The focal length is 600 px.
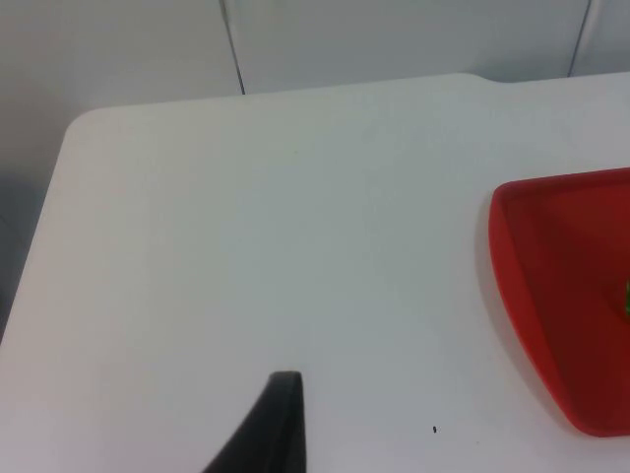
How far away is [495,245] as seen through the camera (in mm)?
548

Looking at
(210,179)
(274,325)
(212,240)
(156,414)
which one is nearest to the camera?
(156,414)

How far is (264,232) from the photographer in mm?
604

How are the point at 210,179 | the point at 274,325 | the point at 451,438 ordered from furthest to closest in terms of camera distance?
the point at 210,179
the point at 274,325
the point at 451,438

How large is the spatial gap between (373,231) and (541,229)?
15.8 cm

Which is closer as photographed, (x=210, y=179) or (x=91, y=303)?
(x=91, y=303)

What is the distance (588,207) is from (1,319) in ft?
2.445

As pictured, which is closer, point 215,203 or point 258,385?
point 258,385

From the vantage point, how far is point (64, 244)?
24.23 inches

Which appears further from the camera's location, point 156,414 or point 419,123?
point 419,123

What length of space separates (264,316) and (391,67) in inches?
13.96

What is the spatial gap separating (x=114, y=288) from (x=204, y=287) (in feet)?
0.283

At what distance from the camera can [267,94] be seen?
73.7cm

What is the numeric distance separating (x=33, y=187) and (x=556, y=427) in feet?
2.389

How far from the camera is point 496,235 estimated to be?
554 mm

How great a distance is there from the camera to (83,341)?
1.780 ft

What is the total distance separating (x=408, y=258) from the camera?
22.38 inches

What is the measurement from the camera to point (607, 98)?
0.682 meters

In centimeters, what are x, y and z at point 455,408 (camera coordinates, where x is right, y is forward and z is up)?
(10.7, 47.7, -12.7)

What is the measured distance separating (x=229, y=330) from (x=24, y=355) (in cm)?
18.3

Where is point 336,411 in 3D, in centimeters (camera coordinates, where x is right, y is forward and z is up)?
(1.4, 48.3, -13.1)

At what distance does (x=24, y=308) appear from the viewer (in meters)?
0.570

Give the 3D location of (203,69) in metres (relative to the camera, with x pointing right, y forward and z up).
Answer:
(-0.135, 0.708, 0.207)
